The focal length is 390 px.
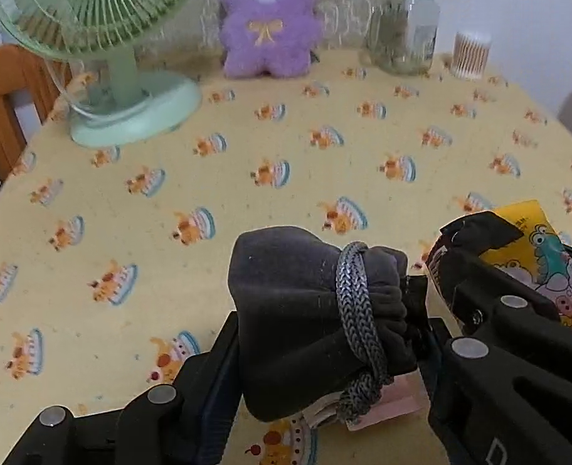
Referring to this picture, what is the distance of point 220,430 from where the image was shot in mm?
79

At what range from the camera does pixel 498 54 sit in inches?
23.54

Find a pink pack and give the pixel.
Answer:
[385,407]

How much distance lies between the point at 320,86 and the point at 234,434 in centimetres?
42.0

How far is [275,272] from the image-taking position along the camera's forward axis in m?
0.108

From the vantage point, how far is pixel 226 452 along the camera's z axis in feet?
0.591

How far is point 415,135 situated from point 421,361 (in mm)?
343

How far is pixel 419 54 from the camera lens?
0.484 m

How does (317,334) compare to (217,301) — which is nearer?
(317,334)

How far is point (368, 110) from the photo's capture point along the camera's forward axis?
1.400ft

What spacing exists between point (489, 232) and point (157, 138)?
363 mm

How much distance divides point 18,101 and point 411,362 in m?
0.745

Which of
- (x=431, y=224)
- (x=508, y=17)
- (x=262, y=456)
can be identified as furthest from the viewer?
(x=508, y=17)

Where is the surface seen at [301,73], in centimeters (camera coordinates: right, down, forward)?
(1.8, -21.6, 49.5)

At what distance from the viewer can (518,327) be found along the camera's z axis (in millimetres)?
68

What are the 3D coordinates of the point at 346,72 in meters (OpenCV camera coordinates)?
(0.082, -0.227, 0.511)

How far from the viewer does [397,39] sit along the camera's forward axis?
47.5 cm

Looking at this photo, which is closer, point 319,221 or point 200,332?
point 200,332

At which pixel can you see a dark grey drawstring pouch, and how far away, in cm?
(305,315), 9.8 cm
